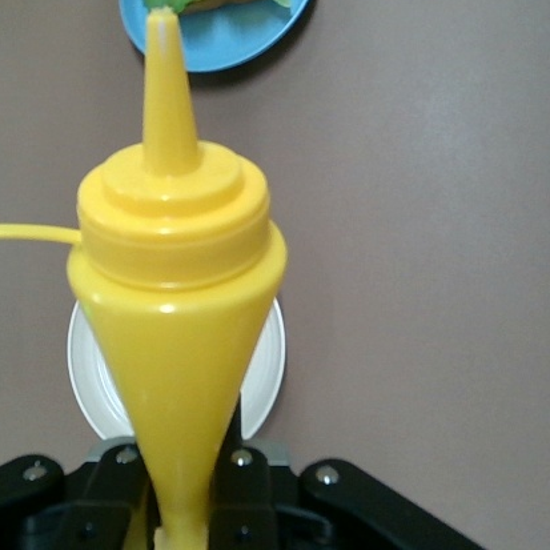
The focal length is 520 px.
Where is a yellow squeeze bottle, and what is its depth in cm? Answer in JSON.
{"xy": [175, 269], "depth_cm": 8.5}
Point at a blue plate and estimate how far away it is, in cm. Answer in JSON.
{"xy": [228, 36], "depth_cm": 47.5}
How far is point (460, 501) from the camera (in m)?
0.37
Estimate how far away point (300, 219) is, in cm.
43.7
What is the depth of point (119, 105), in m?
0.51
